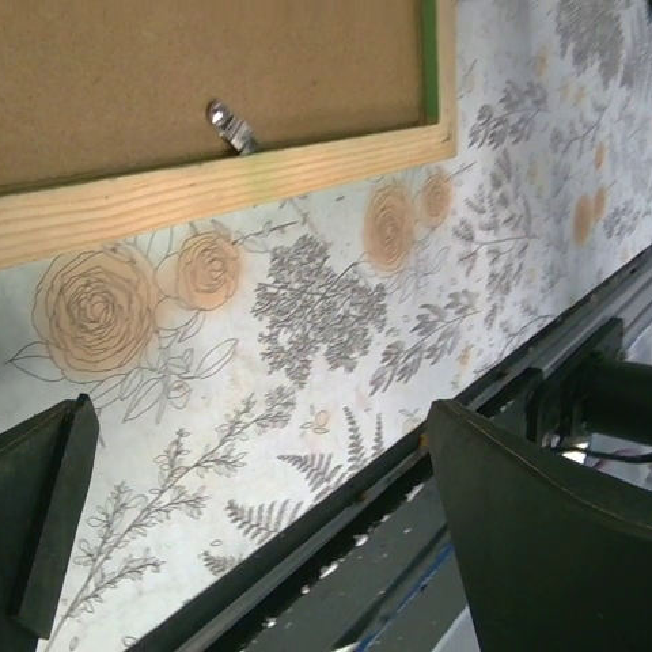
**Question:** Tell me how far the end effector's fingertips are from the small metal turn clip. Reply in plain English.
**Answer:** Approximately 8.5 centimetres.

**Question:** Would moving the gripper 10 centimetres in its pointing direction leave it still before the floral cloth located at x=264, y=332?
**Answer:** Nope.

